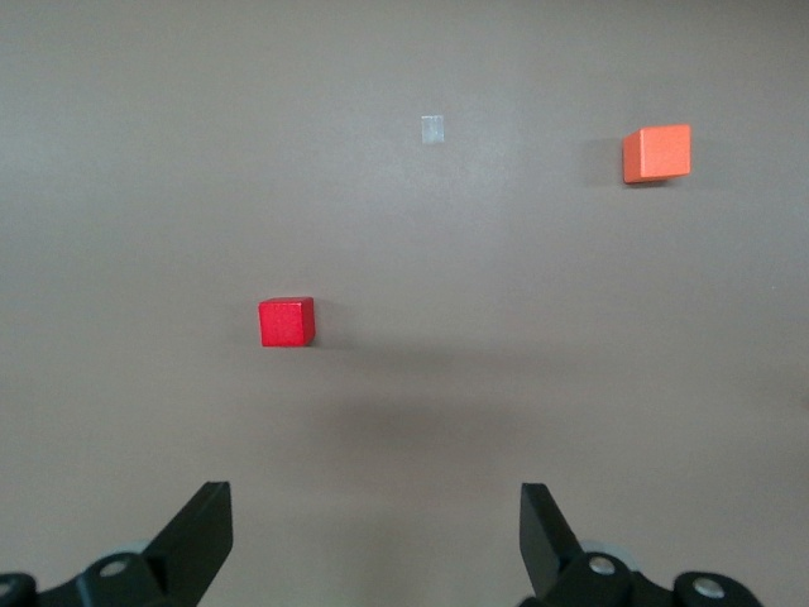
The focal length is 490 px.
1. Knock the orange-red cube near (657, 153) into the red block near (286, 323): which way does the red block near (286, 323) go on camera, right or left?
left
2. Which edge should a side-to-side scan start from, right or left, if the red block near (286, 323) is meant to come ahead of the orange-red cube near (657, 153)?
left
